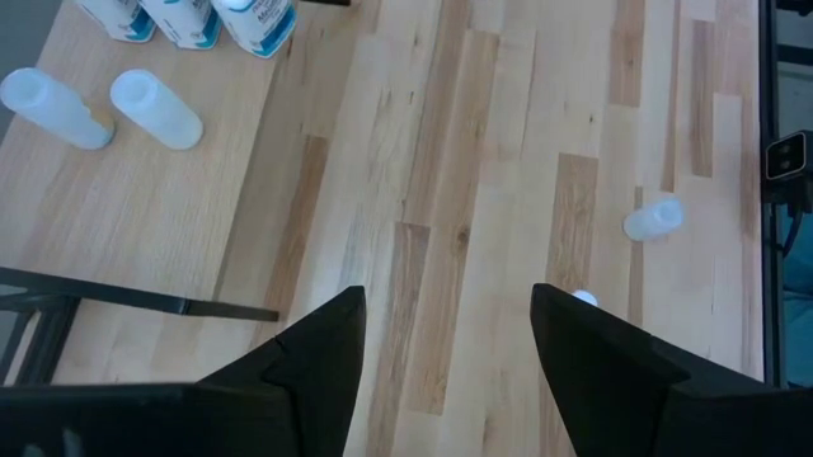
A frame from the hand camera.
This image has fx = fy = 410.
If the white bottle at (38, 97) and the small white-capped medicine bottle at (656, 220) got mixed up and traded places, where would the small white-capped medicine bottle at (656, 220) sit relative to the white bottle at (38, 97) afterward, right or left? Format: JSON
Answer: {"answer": "left"}
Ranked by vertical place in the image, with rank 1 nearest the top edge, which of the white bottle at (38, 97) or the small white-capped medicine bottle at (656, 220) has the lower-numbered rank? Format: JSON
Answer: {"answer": "the white bottle"}
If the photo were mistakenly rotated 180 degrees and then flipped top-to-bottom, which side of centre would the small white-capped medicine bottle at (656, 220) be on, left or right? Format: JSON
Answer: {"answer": "left"}
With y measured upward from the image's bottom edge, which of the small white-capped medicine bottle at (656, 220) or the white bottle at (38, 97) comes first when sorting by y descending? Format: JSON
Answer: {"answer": "the white bottle"}
